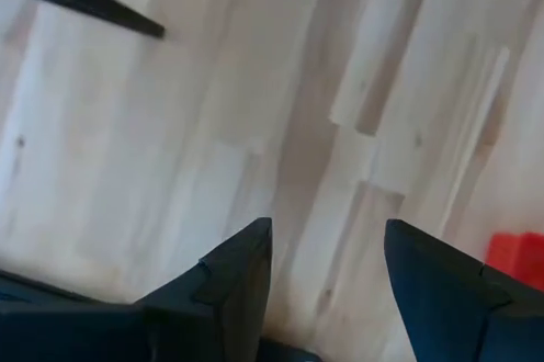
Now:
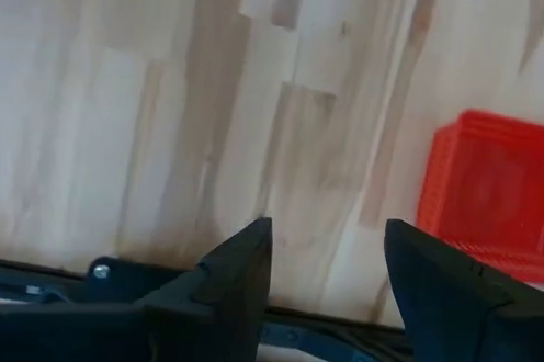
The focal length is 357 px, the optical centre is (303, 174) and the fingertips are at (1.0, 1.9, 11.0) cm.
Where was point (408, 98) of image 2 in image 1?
[470, 202]
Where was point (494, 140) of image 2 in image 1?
out of view
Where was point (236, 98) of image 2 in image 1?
[318, 191]
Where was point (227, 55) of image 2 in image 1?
[315, 154]
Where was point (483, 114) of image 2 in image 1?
[541, 235]
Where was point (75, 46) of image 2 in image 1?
[191, 137]
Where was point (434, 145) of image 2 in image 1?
[492, 246]
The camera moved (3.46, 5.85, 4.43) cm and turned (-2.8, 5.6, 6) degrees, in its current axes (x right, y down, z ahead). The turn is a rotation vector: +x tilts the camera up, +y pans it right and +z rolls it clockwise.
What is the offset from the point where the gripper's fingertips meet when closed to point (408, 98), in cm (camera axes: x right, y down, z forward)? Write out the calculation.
In image 1: (470, 202)
Lens distortion: small
Corrected for the turn = (470, 202) rotated by (2.8, -5.6, -6) degrees = (430, 169)
Shift in y = 169 - 98 = 71 px
Pixels from centre = 169 - 174 = -5 px
Depth = (focal length * move down - pixels from centre * move ahead) / shift = (357 * 5.85 - (-5) * 4.43) / 71 = (2088.45 - (-22.15)) / 71 = 2110.6 / 71 = 29.7 cm
Right of the camera = (x - centre x) * depth / focal length = (408 - 303) * 29.7 / 357 = 8.7 cm
Down from the camera = (y - centre y) * depth / focal length = (98 - 174) * 29.7 / 357 = -6.3 cm
From the fingertips = (right, down, depth) - fingertips = (8.7, -6.3, 29.7) - (1.0, 1.9, 11.0) = (7.7, -8.2, 18.7) cm
Between the fingers? no
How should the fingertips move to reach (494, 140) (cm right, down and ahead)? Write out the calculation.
In image 1: out of view, so can't triangulate
Estimated depth ≈ 29.1 cm
Right of the camera = (x - centre x) * depth / focal length = (494 - 303) * 29.1 / 357 = 15.6 cm
Down from the camera = (y - centre y) * depth / focal length = (140 - 174) * 29.1 / 357 = -2.8 cm
From the fingertips = (right, down, depth) - fingertips = (15.6, -2.8, 29.1) - (1.0, 1.9, 11.0) = (14.6, -4.7, 18.1) cm
Between the fingers? no
